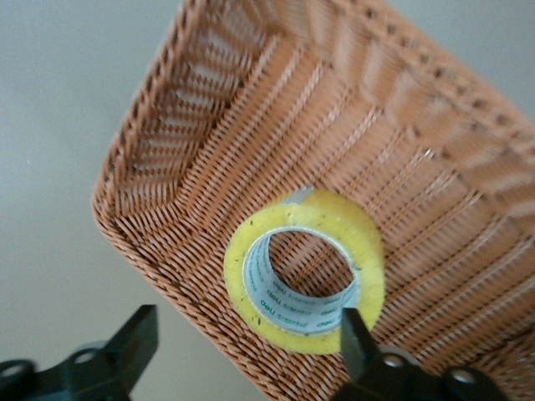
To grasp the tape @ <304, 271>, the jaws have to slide right.
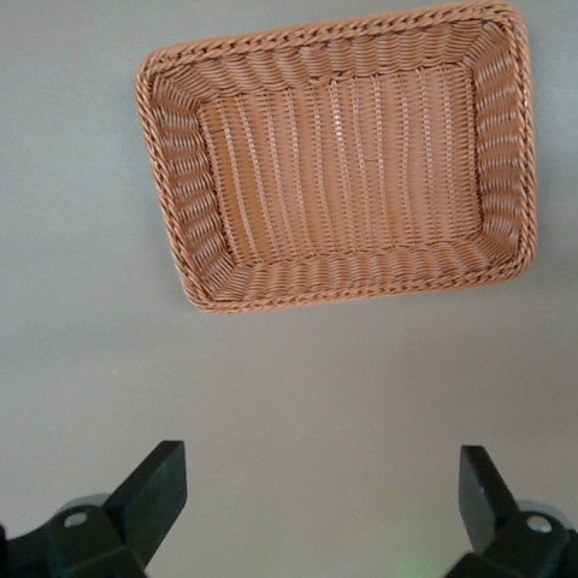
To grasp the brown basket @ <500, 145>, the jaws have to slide right.
